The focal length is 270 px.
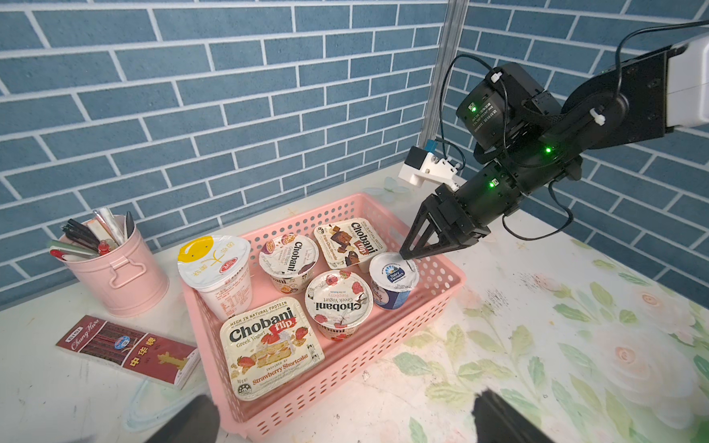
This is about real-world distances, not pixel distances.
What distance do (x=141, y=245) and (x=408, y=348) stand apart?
1.355ft

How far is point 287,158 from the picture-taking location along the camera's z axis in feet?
1.992

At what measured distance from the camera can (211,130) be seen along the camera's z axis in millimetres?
488

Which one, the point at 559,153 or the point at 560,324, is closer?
the point at 559,153

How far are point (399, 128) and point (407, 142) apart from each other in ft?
0.204

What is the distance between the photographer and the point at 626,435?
0.319 meters

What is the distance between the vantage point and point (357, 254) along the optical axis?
0.447m

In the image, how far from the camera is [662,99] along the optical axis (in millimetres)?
225

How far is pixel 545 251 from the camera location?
0.556 m

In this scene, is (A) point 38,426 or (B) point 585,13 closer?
(A) point 38,426

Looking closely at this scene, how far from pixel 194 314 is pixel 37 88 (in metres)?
0.341

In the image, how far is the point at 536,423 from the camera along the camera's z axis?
1.051 ft

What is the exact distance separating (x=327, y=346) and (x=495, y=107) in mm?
345

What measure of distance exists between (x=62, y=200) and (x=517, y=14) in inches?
35.24

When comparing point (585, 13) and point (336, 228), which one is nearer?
point (336, 228)

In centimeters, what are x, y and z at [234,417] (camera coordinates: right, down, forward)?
(-12.0, 18.4, 25.2)

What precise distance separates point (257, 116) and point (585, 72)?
626 millimetres

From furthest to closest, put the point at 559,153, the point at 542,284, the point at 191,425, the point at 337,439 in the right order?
the point at 542,284
the point at 337,439
the point at 559,153
the point at 191,425

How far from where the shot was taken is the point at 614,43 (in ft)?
1.671

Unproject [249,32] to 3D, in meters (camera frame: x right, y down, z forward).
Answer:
(-0.172, -0.285, 0.456)

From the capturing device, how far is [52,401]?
303mm

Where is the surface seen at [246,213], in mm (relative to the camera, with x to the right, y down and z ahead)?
(-249, -15, 611)

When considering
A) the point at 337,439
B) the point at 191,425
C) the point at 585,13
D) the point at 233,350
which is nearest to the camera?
the point at 191,425
